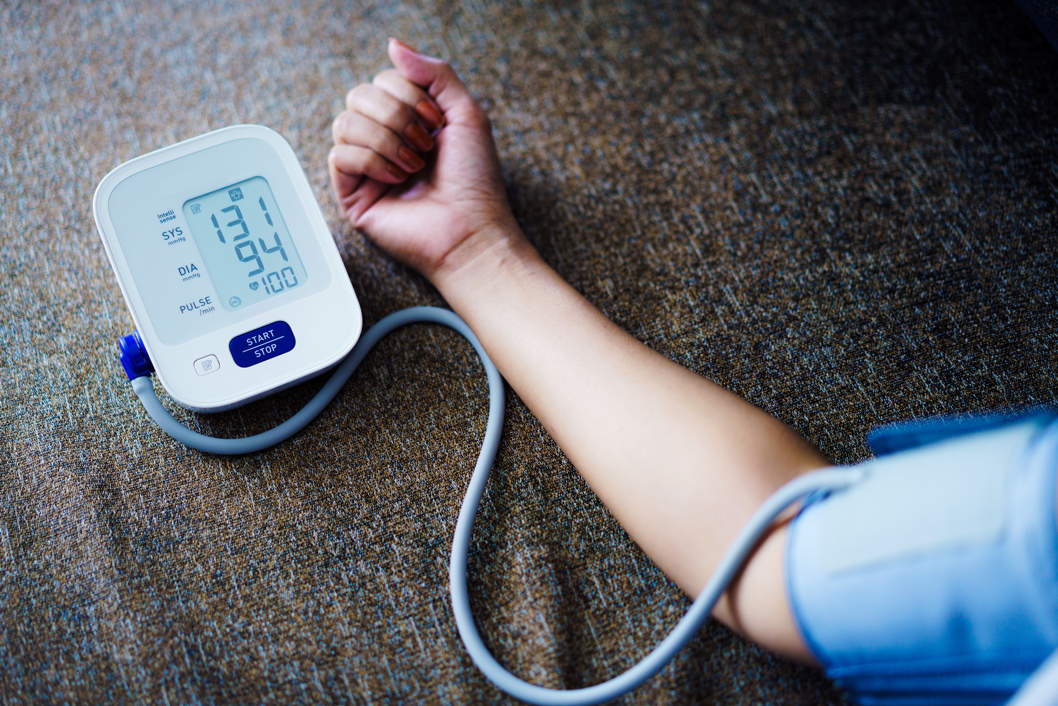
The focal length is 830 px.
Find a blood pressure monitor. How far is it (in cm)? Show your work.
Pixel: (228, 267)
Opposite edges: (168, 148), (287, 385)
Size in pixels = √((287 - 168)² + (385 - 148)²) = 265 px
True size ≈ 13.4 cm
Depth = focal length × true size / size in pixels = 830 × 13.4 / 265 = 42.0 cm
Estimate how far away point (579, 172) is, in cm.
49.4
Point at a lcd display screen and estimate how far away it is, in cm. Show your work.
Pixel: (245, 243)
Opposite edges: (218, 188), (271, 296)
Size in pixels = √((271 - 218)² + (296 - 188)²) = 120 px
True size ≈ 6.1 cm
Depth = focal length × true size / size in pixels = 830 × 6.1 / 120 = 42.2 cm
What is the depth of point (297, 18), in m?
0.539
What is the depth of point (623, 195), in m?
0.486
